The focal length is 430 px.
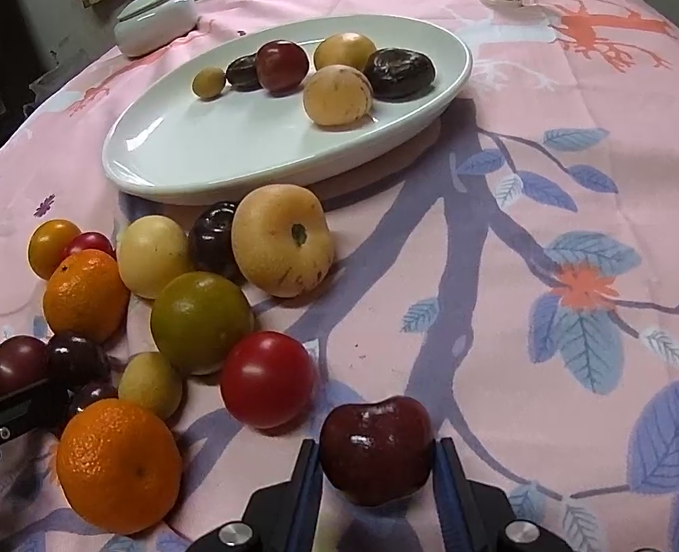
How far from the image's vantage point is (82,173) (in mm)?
327

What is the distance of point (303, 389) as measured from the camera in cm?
13.6

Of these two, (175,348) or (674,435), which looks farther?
(175,348)

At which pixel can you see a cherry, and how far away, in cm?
[376, 450], 10.6 cm

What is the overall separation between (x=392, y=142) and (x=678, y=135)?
7.27 inches

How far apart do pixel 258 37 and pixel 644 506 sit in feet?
1.395

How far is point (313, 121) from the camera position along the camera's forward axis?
25.4 cm

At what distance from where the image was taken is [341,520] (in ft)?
0.388

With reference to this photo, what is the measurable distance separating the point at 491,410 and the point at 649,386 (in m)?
0.059

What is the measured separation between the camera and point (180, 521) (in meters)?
0.123

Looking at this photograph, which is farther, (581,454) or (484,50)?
(484,50)

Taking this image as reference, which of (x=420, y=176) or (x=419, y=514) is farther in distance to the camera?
(x=420, y=176)

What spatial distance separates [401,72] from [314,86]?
0.187ft

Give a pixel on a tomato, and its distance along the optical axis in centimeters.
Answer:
(267, 380), 13.2 centimeters

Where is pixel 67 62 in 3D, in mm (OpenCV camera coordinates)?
(-794, -651, 964)

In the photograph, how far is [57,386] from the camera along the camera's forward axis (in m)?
0.147

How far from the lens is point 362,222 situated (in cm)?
20.5

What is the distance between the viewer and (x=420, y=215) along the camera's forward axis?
0.654ft

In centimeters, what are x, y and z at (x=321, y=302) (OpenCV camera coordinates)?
(-0.7, 1.1, 17.6)
